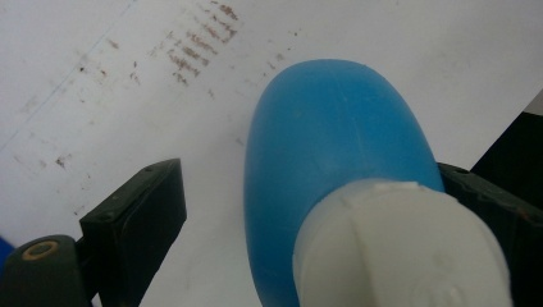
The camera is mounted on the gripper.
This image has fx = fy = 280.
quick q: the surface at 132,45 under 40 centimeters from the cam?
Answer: yes
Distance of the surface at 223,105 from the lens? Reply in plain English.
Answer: Looks like 22.6 centimeters.
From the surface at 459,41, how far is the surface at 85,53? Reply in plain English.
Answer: About 30.8 centimeters.
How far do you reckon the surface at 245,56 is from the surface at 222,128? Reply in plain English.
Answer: About 6.1 centimeters apart.
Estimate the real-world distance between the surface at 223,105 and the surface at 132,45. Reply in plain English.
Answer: It's about 8.6 centimeters.
